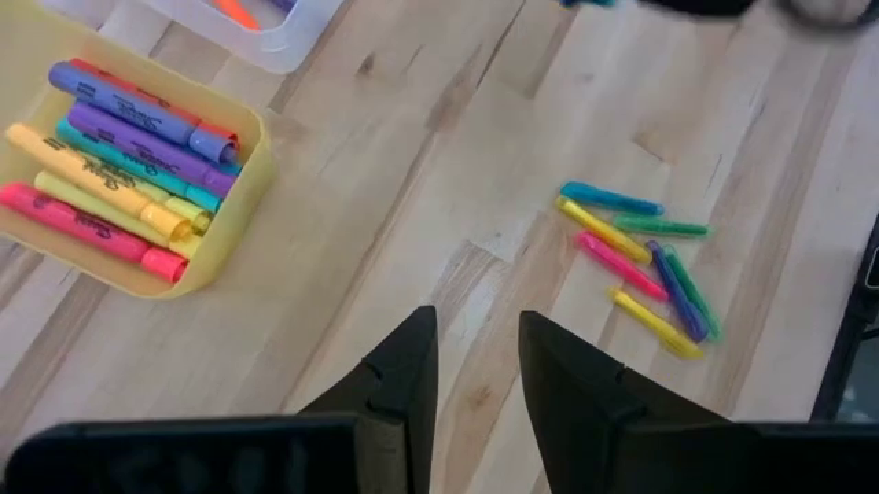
The yellow marker at (606,232) gets reached by a sideways scan starting at the image centre if the scan goes which way, right or left?

right

If the picture were flipped upside down, would the yellow marker at (606,232) be above the purple marker at (144,114)?

yes

If the yellow marker at (606,232) is dragged toward the purple marker at (144,114), which side of the yellow marker at (606,232) leads, right or left?

left

Turned upside down by a half turn, would the image show the purple marker at (144,114) in its left half?

no

Because of the yellow bin at (44,40), which side of the frame is the risky lane, left or right?

left

